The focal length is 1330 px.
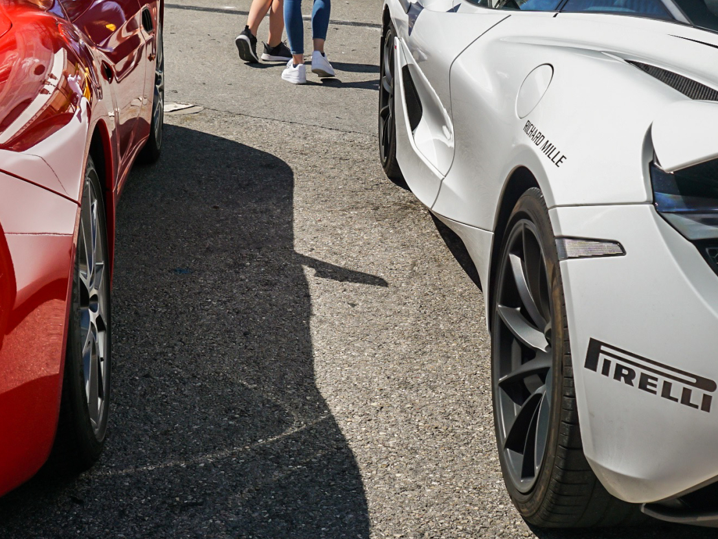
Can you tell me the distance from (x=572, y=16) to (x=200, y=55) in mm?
5635

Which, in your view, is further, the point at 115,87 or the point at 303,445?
the point at 115,87

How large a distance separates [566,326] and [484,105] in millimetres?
1141

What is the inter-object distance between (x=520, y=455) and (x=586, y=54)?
946 mm

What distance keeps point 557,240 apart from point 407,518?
0.73 m

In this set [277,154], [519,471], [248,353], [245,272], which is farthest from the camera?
[277,154]

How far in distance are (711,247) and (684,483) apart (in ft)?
1.35

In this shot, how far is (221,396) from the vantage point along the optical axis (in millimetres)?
3469

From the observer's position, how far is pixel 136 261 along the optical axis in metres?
4.59

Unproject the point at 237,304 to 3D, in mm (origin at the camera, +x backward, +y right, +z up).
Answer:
(-4180, -378, -110)

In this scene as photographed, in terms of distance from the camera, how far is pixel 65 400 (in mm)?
2705

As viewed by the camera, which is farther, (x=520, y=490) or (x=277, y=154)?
(x=277, y=154)

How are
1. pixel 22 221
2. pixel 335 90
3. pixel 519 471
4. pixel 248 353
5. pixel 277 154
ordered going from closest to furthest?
pixel 22 221
pixel 519 471
pixel 248 353
pixel 277 154
pixel 335 90

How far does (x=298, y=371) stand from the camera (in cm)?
366

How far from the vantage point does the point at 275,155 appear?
618 cm

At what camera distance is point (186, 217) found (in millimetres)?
5126

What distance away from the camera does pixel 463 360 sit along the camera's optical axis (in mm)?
3795

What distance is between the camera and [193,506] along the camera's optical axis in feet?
9.47

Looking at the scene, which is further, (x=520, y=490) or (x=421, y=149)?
(x=421, y=149)

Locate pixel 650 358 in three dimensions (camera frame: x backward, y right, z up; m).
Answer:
(-2.25, 0.50, -0.15)

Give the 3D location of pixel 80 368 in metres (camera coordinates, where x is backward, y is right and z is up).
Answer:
(-2.73, -0.57, -0.20)

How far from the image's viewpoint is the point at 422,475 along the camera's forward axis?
3076 millimetres

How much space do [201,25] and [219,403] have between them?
23.6 feet
